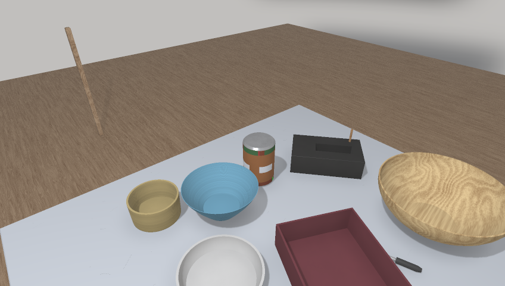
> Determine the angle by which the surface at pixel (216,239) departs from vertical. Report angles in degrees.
approx. 15°
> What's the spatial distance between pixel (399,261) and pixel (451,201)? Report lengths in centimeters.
approx. 21.9 cm
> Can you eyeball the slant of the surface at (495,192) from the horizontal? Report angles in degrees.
approx. 71°
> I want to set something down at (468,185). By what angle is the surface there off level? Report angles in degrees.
approx. 55°
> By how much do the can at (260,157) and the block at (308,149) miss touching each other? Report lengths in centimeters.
approx. 4.5 cm
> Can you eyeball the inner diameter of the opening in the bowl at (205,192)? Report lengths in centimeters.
approx. 15.6 cm
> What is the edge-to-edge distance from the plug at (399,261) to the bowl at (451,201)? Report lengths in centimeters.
approx. 5.2 cm
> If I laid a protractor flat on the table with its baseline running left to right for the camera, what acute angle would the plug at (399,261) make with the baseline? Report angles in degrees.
approx. 30°
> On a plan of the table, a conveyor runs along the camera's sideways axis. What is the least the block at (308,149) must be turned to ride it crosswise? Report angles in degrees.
approx. 81°
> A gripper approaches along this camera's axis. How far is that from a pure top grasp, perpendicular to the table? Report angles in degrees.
approx. 57°
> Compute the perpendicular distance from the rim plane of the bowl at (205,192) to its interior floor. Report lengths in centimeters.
approx. 5.9 cm
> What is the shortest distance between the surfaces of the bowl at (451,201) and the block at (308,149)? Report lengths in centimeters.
approx. 5.5 cm
